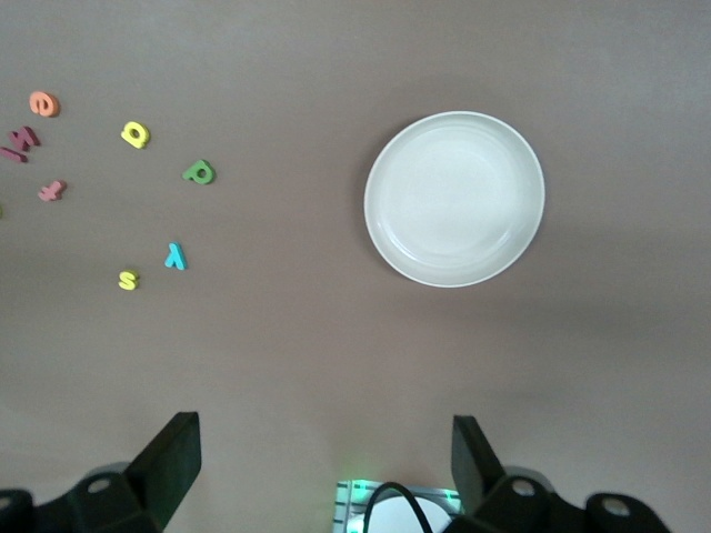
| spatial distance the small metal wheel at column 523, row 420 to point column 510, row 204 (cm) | small metal wheel not found |
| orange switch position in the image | no orange switch visible |
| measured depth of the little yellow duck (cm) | no little yellow duck in view |
